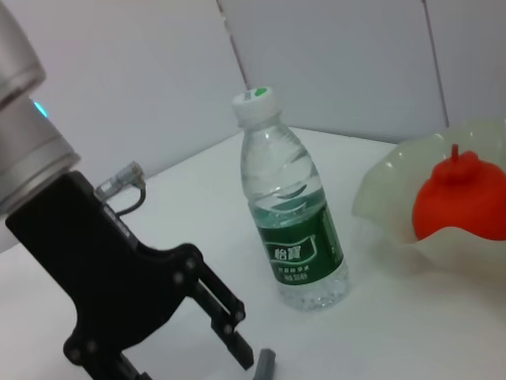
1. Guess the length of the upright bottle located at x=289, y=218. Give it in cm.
roughly 17.9cm
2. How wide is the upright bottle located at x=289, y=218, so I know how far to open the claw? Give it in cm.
roughly 5.9cm
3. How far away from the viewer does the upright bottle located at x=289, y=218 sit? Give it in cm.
roughly 45.2cm
